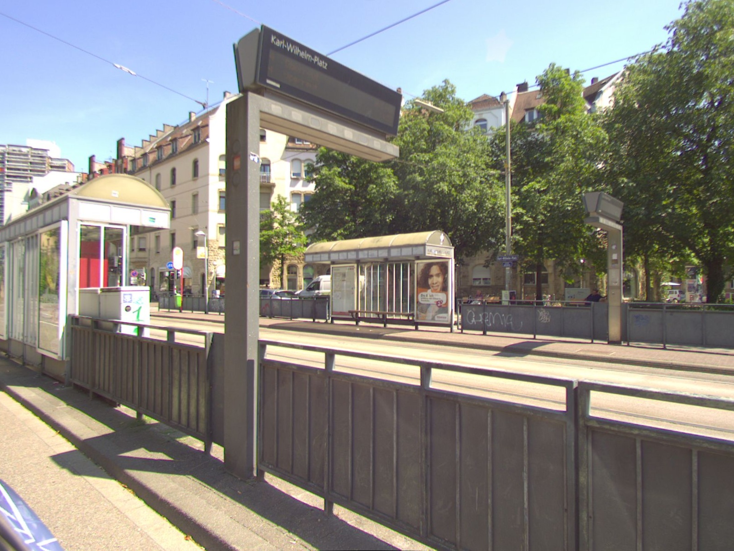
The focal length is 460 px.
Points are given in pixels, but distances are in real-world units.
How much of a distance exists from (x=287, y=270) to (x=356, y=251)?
32.5 meters

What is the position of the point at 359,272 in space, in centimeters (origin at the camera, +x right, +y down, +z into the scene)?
(-25, -11, 1604)

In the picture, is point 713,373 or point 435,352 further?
point 435,352

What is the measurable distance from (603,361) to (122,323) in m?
8.24

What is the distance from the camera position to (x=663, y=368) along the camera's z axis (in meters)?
8.11

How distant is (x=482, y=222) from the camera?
23550mm

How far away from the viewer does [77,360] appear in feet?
19.4

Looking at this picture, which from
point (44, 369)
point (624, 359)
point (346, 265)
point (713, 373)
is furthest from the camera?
point (346, 265)

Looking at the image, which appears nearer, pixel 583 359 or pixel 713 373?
pixel 713 373

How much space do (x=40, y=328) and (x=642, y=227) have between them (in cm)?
1823

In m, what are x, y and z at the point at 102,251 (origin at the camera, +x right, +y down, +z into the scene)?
(-3.83, -0.33, 6.69)

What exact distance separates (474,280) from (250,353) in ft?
122

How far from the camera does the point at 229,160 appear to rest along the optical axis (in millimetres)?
3338

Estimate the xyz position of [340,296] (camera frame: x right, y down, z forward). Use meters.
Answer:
(-0.95, 0.73, 16.46)

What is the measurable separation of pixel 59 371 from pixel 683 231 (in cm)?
1902

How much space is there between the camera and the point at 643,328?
10.0 m

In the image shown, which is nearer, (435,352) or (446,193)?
(435,352)

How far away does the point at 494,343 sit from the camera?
1069cm

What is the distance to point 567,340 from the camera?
1145 cm

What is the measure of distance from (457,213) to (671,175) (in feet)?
29.7

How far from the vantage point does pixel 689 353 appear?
913 cm

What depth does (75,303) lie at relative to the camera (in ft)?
20.7

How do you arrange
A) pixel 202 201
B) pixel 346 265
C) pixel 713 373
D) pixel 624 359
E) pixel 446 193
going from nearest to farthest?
pixel 713 373, pixel 624 359, pixel 346 265, pixel 446 193, pixel 202 201
